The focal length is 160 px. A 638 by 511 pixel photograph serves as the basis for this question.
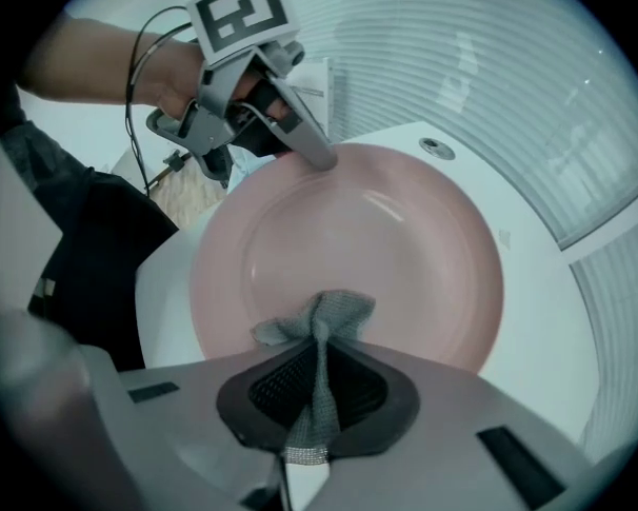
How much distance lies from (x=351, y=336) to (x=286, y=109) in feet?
0.591

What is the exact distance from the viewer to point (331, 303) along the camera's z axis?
0.116m

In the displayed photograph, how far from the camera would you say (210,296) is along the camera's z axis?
0.117 metres

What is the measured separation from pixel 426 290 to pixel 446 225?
62 mm

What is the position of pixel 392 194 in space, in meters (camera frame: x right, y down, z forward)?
(0.074, -0.062, 0.146)

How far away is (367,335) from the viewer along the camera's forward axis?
12.2 centimetres

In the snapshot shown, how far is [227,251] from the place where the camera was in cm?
13.3

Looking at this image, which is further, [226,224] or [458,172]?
[458,172]

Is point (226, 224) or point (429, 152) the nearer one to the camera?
point (226, 224)

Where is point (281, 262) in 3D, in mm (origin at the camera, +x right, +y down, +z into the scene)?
(-33, 7, 140)

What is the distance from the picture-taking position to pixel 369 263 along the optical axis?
0.432ft

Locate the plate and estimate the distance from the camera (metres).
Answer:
(410, 236), 0.135 metres

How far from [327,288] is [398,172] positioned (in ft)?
0.434

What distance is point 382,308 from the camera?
0.116m

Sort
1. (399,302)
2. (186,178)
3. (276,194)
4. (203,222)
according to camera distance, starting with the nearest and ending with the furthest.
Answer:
(399,302)
(276,194)
(203,222)
(186,178)

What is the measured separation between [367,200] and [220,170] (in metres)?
1.080

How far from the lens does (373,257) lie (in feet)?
0.437

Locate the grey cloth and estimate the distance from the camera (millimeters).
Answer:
[326,312], 113 millimeters

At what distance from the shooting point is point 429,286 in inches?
4.59
